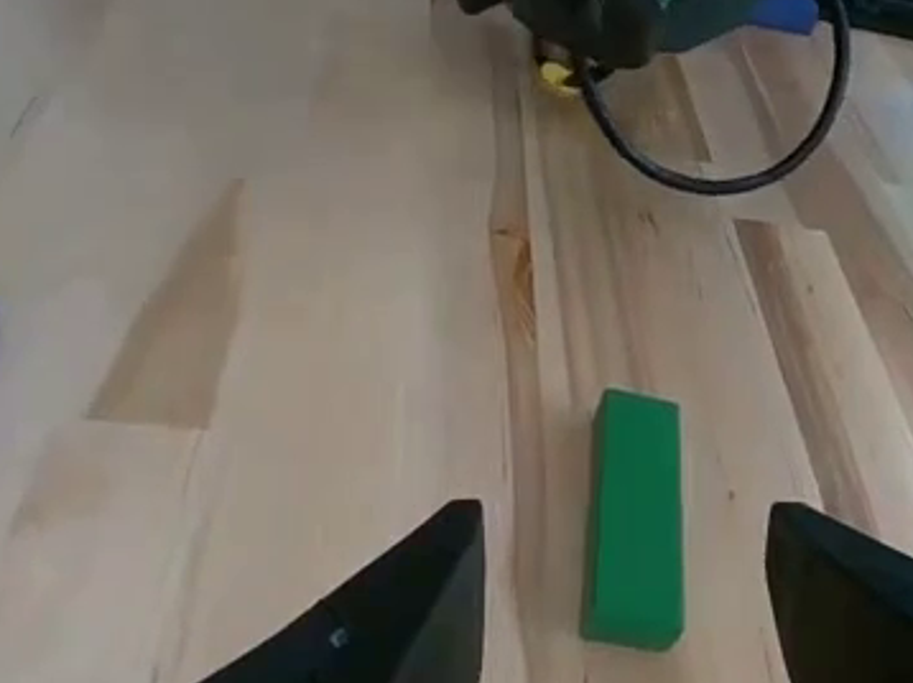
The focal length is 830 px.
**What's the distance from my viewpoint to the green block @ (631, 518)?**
22.1 cm.

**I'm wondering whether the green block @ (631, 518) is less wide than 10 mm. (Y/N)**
N

